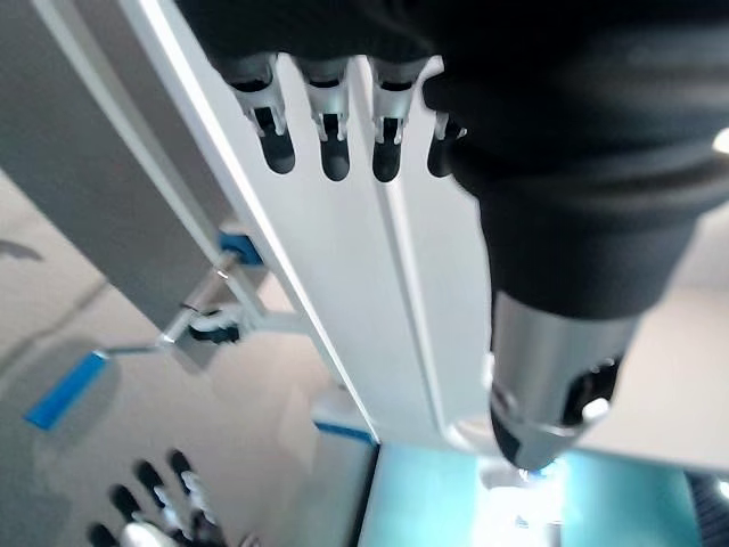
pixel <119, 394> vs pixel <587, 367> farther: pixel <119, 394>
estimated depth of pixel <139, 396>: 66.7cm
depth to pixel <207, 351>: 78.3cm
pixel <65, 286> or pixel <590, 76> in front: pixel <590, 76>
pixel <148, 397> depth value: 68.2cm
